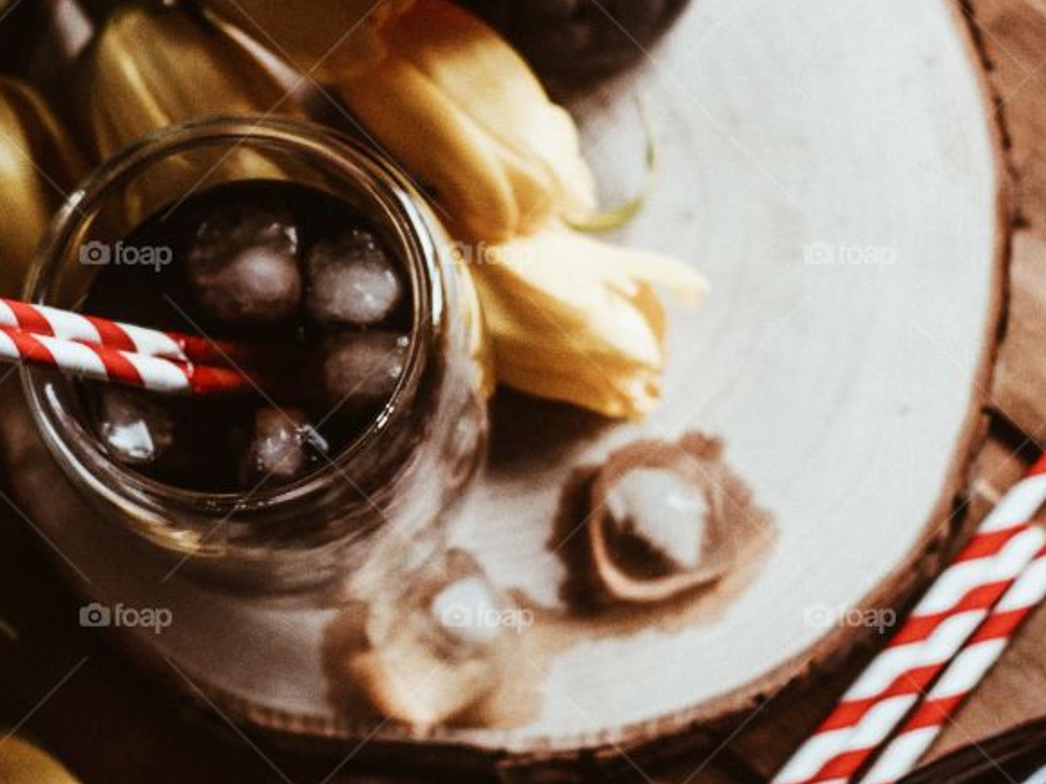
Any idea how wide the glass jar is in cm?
8.9 cm
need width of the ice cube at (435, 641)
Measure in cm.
3.3 cm
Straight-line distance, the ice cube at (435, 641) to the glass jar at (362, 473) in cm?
8.5 cm
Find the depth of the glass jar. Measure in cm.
59.2 cm
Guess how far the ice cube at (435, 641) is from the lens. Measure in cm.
66.7 cm
